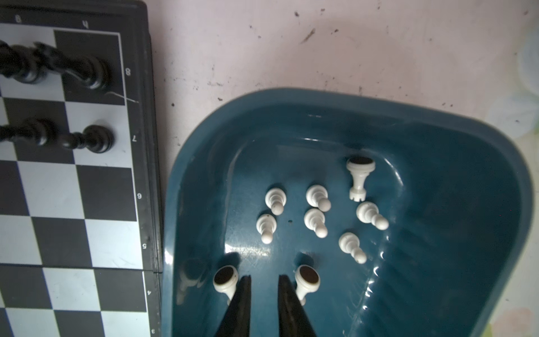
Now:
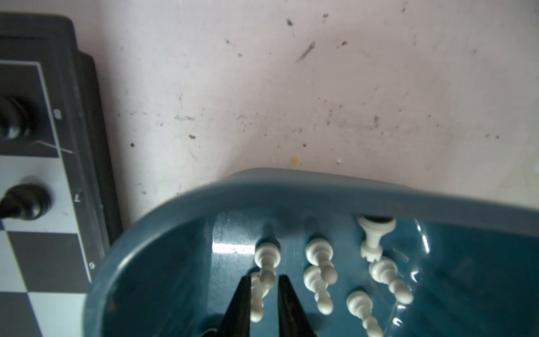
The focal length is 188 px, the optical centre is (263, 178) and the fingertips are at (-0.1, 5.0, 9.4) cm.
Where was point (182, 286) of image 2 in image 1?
[208, 216]
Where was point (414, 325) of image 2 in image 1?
[392, 259]
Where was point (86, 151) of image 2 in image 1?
[146, 99]
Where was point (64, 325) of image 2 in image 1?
[110, 251]
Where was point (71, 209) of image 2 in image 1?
[128, 147]
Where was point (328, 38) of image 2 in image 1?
[324, 26]
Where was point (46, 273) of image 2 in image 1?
[103, 203]
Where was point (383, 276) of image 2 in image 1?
[366, 215]
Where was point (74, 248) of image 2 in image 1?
[127, 180]
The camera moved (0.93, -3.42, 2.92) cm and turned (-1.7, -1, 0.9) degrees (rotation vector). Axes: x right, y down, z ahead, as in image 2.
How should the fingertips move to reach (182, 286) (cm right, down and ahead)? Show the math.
Match in image 1: (208, 216)
Lens distortion: small
Without the rotation = (208, 216) rotated by (1.7, 1, -0.9) degrees = (212, 211)
Shift in y = 211 - 286 = -75 px
Pixels from centre = 211 - 178 = 33 px
Depth = (focal length * move down - pixels from centre * move ahead) / shift = (188 * (-3.42) - 33 * 2.92) / (-75) = (-642.96 - 96.36) / (-75) = -739.32 / (-75) = 9.9 cm
Right of the camera ~ -4.2 cm
Down from the camera ~ 5.3 cm
From the fingertips = (right, down, depth) - fingertips = (-4.2, 5.3, 9.9) - (-0.1, 5.0, 9.4) = (-4.1, 0.3, 0.5) cm
Between the fingers? maybe
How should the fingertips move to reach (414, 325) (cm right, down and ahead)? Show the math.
Match in image 1: (392, 259)
Lens distortion: small
Without the rotation = (392, 259) rotated by (1.7, 1, -0.9) degrees = (396, 251)
Shift in y = 251 - 325 = -74 px
Pixels from centre = 251 - 178 = 73 px
Depth = (focal length * move down - pixels from centre * move ahead) / shift = (188 * (-3.42) - 73 * 2.92) / (-74) = (-642.96 - 213.16) / (-74) = -856.12 / (-74) = 11.6 cm
Right of the camera ~ 9.4 cm
Down from the camera ~ 8.5 cm
From the fingertips = (right, down, depth) - fingertips = (9.4, 8.5, 11.6) - (-0.1, 5.0, 9.4) = (9.5, 3.5, 2.2) cm
Between the fingers? no
